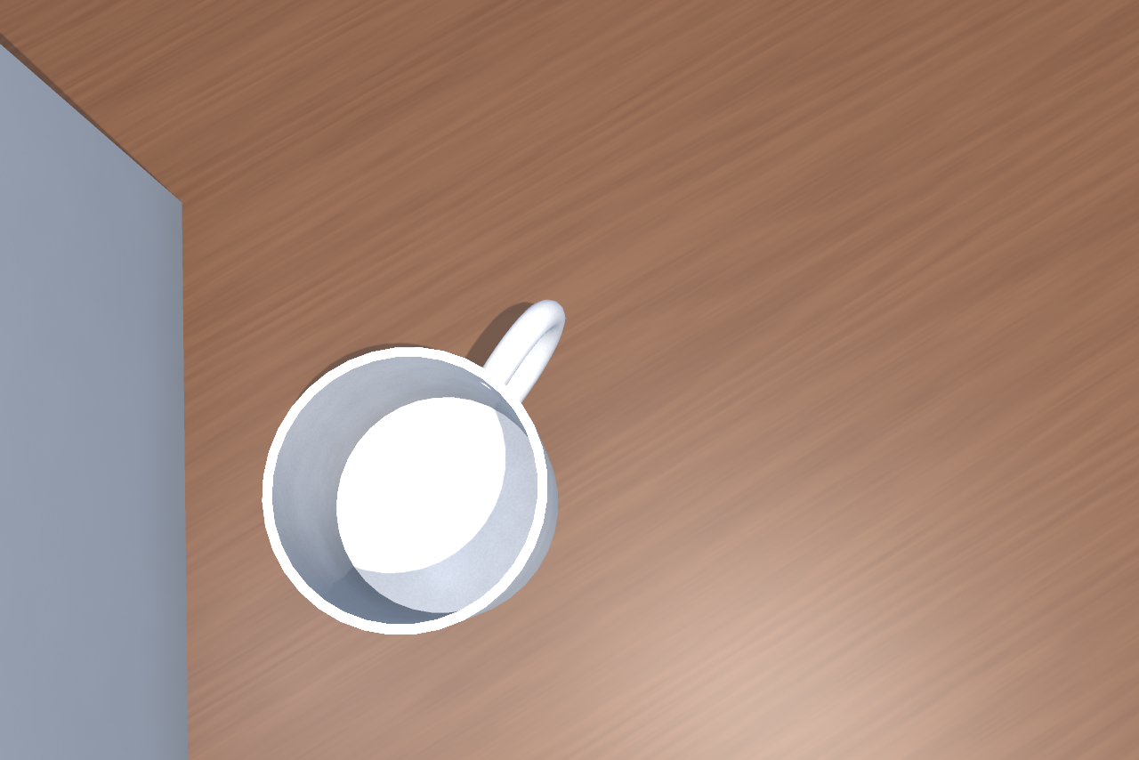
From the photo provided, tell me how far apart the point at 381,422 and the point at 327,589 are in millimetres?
86

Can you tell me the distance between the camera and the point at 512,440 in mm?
378

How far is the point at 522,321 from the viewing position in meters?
0.320

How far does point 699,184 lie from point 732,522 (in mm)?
136

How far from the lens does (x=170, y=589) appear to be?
36.1cm

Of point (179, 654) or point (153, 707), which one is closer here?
point (153, 707)

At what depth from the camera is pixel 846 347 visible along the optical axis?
0.385 m

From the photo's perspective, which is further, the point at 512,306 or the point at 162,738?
the point at 512,306

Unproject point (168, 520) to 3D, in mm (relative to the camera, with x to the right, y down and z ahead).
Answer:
(-148, 52, 365)

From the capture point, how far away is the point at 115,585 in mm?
320

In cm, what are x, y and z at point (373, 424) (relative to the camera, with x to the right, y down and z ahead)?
(-7.5, 1.7, 38.0)

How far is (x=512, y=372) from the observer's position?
0.319m

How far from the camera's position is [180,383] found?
1.268 feet

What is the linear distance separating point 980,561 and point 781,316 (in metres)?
0.118

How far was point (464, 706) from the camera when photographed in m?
0.364

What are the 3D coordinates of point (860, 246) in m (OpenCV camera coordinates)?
(0.116, -0.053, 0.392)

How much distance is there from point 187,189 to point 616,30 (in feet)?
0.621

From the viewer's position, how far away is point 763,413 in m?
0.381

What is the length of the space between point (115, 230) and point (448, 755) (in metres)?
0.222

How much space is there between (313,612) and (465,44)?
23.8cm
